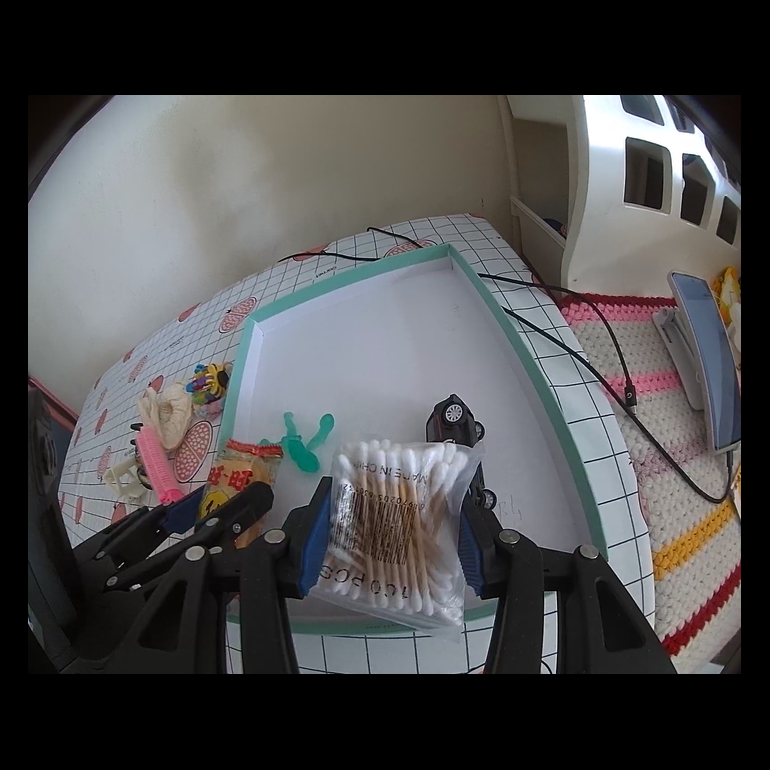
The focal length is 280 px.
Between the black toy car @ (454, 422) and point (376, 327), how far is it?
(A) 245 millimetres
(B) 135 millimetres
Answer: B
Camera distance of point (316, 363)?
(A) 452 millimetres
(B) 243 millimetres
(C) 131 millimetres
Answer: B
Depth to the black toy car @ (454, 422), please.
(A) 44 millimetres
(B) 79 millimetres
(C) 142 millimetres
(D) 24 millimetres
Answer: C
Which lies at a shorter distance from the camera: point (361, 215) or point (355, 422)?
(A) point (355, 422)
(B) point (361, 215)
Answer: A
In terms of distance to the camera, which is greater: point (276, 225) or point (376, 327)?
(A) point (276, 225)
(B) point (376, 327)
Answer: A
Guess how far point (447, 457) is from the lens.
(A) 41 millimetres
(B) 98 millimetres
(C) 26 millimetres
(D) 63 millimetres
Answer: B
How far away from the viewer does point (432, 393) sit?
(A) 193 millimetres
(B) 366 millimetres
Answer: A
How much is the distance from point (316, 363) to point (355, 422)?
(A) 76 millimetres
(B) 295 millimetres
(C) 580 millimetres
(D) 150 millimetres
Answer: A
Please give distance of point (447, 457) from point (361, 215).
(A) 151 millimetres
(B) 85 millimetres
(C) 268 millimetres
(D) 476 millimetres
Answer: D
